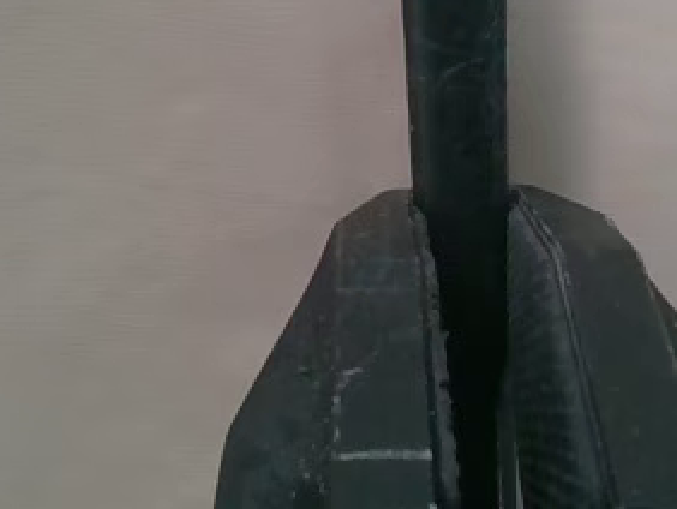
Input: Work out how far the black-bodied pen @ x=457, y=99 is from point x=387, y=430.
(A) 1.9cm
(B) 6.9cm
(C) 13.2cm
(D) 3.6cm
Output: D
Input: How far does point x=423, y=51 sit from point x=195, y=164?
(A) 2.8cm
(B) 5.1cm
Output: A
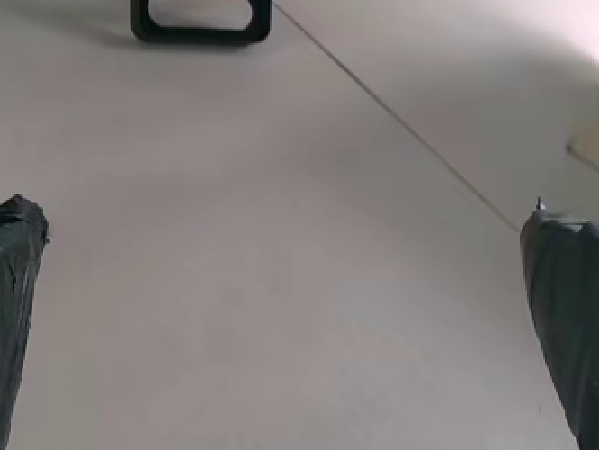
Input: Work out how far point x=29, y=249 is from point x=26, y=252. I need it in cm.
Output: 0.2cm
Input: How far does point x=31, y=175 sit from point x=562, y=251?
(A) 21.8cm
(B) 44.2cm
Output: A
